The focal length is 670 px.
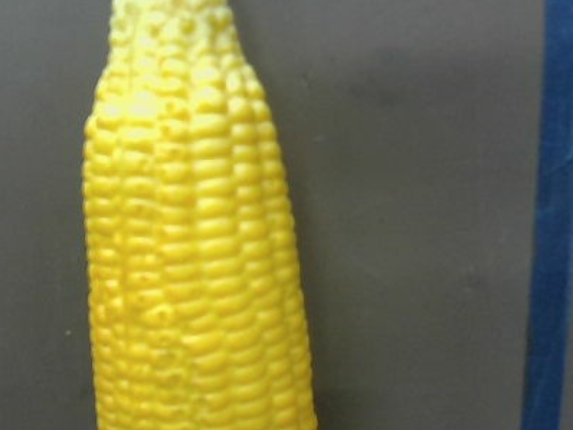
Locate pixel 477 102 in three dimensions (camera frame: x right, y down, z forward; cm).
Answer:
(4.4, -2.6, 15.5)

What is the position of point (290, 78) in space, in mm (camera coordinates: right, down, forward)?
(1, -32, 155)

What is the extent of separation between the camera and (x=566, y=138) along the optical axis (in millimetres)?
157

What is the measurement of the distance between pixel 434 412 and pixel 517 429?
0.074 ft

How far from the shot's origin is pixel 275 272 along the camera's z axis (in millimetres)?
136

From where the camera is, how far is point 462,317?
170 millimetres

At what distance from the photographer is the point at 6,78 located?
158 mm

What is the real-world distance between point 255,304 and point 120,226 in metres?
0.03

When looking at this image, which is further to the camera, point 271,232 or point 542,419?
point 542,419

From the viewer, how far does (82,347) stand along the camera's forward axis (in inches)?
6.99

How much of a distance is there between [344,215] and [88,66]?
2.79 inches

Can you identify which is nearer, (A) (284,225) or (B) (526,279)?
(A) (284,225)

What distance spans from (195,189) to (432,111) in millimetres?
62

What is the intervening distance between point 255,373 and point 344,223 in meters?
0.05

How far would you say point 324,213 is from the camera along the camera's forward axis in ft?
0.54

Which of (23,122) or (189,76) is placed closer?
(189,76)

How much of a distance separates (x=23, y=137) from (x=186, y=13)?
61 mm

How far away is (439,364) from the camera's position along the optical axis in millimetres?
174

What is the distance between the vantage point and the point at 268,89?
0.514 ft

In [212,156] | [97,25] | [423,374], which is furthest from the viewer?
[423,374]

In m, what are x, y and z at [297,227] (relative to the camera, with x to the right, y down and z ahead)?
(0.003, 0.003, 0.166)

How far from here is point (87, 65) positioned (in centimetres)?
15.6

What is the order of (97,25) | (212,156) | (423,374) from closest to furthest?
(212,156)
(97,25)
(423,374)
